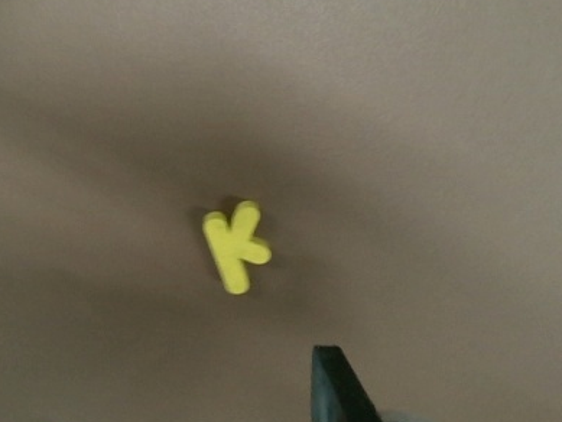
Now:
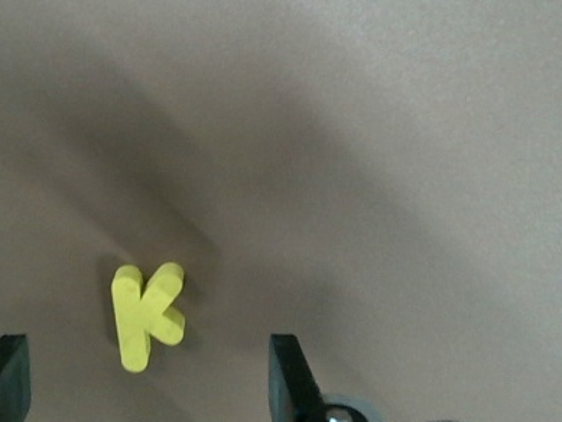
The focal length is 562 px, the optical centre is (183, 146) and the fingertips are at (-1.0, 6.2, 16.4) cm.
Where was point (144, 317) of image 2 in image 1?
[235, 246]
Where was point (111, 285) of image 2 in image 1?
[203, 227]
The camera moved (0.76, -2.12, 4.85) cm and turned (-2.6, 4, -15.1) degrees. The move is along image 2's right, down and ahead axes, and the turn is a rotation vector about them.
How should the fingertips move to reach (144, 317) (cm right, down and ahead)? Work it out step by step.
In image 1: (235, 246)
Lens distortion: small
Corrected for the turn = (235, 246) rotated by (2.6, -4, 15.1) degrees = (172, 225)
Shift in y = 225 - 317 = -92 px
Pixels from centre = 225 - 146 = 79 px
Depth = (focal length * move down - pixels from centre * move ahead) / shift = (562 * (-2.12) - 79 * 4.85) / (-92) = (-1191.44 - 383.15) / (-92) = -1574.59 / (-92) = 17.1 cm
Right of the camera = (x - centre x) * depth / focal length = (144 - 183) * 17.1 / 562 = -1.2 cm
Down from the camera = (y - centre y) * depth / focal length = (317 - 146) * 17.1 / 562 = 5.2 cm
From the fingertips = (right, down, depth) - fingertips = (-1.2, 5.2, 17.1) - (-1.0, 6.2, 16.4) = (-0.2, -1.0, 0.7) cm
Would closing now pinch that exact spot? maybe
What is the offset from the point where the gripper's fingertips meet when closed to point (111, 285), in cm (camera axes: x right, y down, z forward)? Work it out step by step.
In image 1: (203, 227)
Lens distortion: small
Corrected for the turn = (203, 227) rotated by (2.6, -4, 15.1) degrees = (146, 199)
Shift in y = 199 - 285 = -86 px
Pixels from centre = 199 - 146 = 53 px
Depth = (focal length * move down - pixels from centre * move ahead) / shift = (562 * (-2.12) - 53 * 4.85) / (-86) = (-1191.44 - 257.05) / (-86) = -1448.49 / (-86) = 16.8 cm
Right of the camera = (x - centre x) * depth / focal length = (111 - 183) * 16.8 / 562 = -2.2 cm
Down from the camera = (y - centre y) * depth / focal length = (285 - 146) * 16.8 / 562 = 4.2 cm
From the fingertips = (right, down, depth) - fingertips = (-2.2, 4.2, 16.8) - (-1.0, 6.2, 16.4) = (-1.2, -2.0, 0.4) cm
Would closing now pinch that exact spot? no
